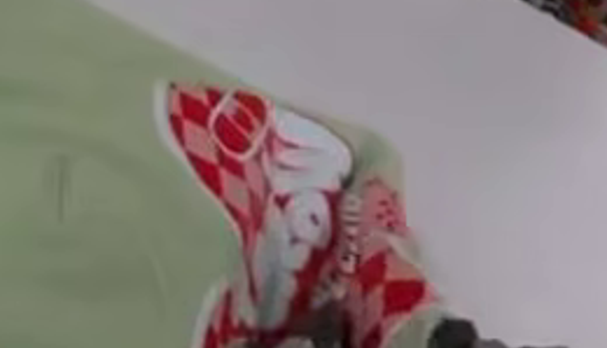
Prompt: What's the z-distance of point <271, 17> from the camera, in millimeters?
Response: 390

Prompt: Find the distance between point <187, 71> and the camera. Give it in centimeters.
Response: 30.4

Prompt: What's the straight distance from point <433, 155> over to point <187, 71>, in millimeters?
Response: 144

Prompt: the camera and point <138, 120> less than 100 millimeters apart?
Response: no

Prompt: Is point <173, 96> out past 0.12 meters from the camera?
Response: yes

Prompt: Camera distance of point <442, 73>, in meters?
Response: 0.453

